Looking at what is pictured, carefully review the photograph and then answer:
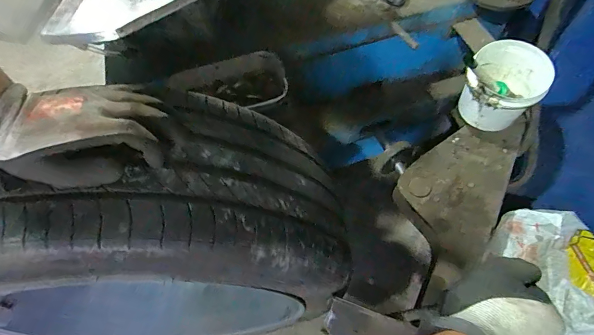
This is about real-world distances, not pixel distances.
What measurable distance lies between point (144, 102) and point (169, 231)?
136 millimetres

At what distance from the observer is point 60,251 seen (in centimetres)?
31.6

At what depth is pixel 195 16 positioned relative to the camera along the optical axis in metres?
0.498

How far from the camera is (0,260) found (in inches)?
12.40

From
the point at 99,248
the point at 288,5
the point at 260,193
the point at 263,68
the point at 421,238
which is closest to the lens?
the point at 99,248

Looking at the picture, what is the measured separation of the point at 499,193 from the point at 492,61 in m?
0.244

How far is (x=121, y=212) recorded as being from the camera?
329mm

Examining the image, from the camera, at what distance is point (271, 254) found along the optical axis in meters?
0.388

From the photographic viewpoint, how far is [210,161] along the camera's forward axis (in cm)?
38.7

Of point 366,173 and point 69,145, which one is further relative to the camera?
point 366,173

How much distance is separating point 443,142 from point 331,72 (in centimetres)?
26.8

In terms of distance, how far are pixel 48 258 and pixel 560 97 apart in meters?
0.902

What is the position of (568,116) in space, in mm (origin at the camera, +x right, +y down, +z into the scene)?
(564, -105, 725)

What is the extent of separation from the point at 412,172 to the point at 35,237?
0.592m

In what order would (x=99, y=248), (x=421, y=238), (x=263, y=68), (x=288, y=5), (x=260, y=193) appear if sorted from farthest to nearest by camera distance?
(x=421, y=238) > (x=288, y=5) > (x=263, y=68) > (x=260, y=193) > (x=99, y=248)

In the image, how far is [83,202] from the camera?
329 mm

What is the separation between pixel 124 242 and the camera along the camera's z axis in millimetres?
322

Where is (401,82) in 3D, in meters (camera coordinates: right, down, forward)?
(0.224, -0.183, 0.754)

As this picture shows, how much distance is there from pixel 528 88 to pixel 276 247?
0.551 meters

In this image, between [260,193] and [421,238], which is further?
[421,238]

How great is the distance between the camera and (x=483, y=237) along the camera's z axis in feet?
1.977

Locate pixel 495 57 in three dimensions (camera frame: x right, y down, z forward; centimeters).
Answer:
(36.5, -20.1, 64.3)

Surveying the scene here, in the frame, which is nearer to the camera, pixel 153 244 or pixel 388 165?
pixel 153 244
